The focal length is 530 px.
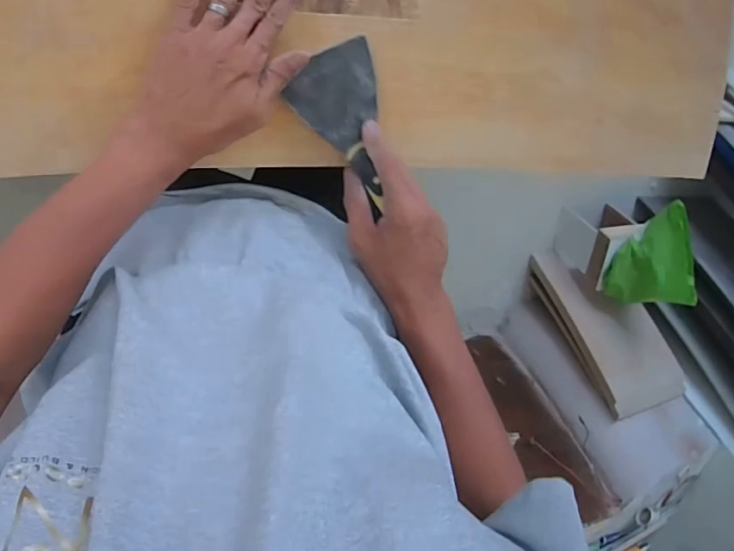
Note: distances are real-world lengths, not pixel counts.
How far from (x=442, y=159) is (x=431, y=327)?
175 mm

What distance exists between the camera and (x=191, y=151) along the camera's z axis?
1.259 feet

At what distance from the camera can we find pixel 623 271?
1.525 metres

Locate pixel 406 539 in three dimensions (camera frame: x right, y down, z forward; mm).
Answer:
(27, 130, 243)

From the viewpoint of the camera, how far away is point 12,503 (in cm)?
18.3

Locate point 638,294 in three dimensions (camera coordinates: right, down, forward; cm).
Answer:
(88.8, 7.1, 153.7)

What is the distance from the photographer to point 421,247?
0.463m

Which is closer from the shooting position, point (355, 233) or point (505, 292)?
point (355, 233)

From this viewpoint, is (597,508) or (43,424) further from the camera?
(597,508)

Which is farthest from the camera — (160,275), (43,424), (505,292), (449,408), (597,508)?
(505,292)

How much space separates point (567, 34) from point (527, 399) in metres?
1.309

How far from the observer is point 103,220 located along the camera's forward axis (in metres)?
0.331

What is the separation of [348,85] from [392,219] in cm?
12.6

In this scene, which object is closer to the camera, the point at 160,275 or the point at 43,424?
the point at 43,424

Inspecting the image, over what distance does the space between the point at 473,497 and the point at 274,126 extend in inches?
15.01

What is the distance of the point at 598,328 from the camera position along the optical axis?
158.8 cm

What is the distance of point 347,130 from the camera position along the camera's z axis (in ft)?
1.530

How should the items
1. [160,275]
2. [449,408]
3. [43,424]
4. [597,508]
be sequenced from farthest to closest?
[597,508] → [449,408] → [160,275] → [43,424]

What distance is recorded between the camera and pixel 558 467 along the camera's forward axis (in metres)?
1.343

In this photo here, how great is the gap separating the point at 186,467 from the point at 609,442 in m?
1.459

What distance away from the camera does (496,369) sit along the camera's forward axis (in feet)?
5.860

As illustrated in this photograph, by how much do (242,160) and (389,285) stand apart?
17.2 cm

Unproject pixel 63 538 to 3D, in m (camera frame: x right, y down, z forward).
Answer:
(-0.120, 0.117, 0.178)
